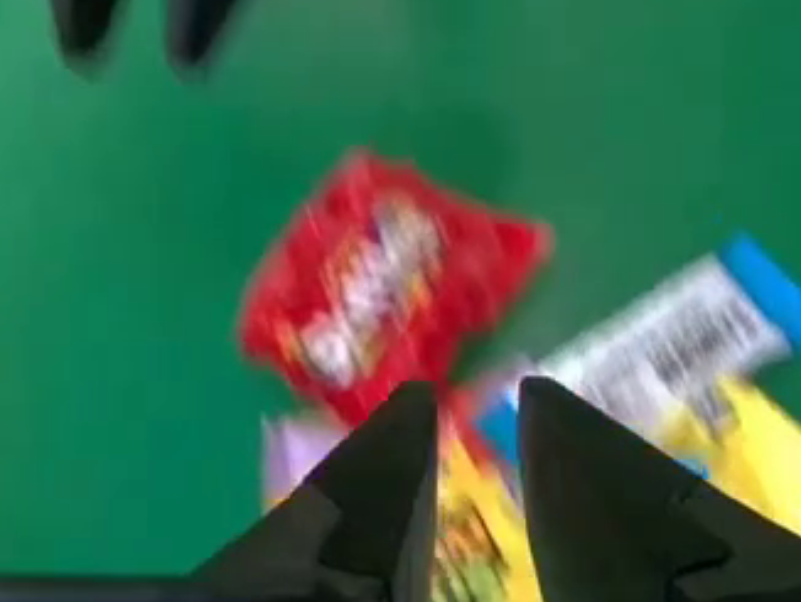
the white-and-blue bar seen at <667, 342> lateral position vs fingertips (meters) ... 0.057 to the right
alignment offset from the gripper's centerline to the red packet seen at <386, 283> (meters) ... 0.018 to the left and 0.023 down
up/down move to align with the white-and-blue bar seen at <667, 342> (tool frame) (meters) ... 0.032 down
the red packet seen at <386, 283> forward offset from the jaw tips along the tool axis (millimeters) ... 118
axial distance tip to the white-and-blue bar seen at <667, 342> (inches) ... 3.8
